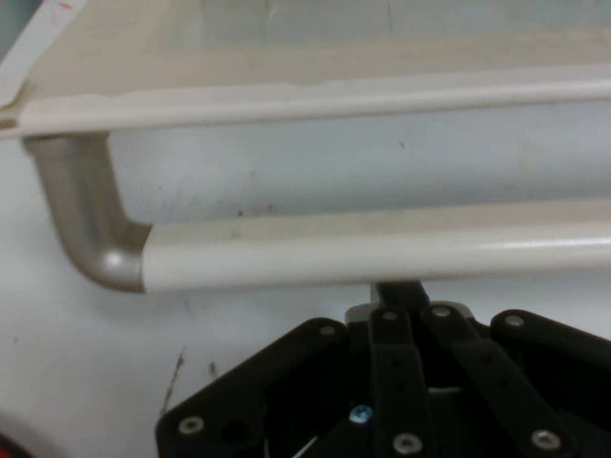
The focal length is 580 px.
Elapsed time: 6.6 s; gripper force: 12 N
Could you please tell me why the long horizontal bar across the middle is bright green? The bar is actually cream or off-white, not bright green.
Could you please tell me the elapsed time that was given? 6.6 s
The point at 232,343 is how far from the camera, in cm? Don't use digits. Twenty-five centimetres.
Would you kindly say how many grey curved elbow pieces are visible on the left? There is one grey curved elbow piece.
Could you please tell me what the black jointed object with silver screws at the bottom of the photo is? It appears to be the robot's or hand-held device's gripper.
